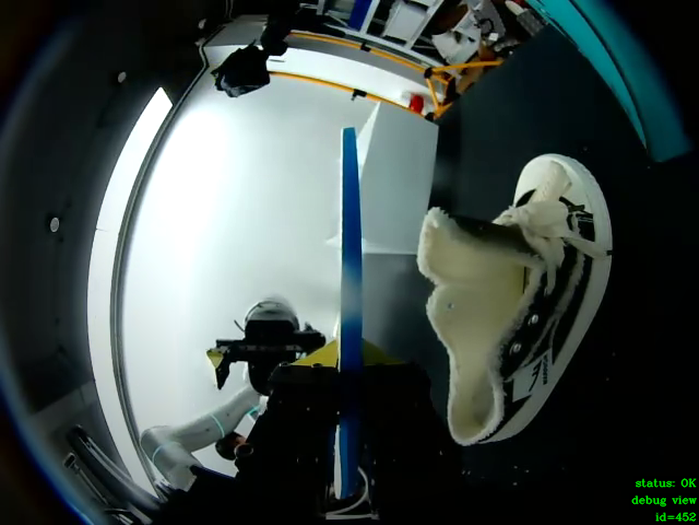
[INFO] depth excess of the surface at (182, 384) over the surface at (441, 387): 1.1 m.
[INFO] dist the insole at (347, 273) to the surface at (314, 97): 2.1 m.
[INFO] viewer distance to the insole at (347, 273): 0.1 m.
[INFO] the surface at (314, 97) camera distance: 1.6 m.
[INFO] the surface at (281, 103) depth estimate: 1.6 m.
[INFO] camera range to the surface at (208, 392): 1.4 m.
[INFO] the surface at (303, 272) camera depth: 1.6 m.
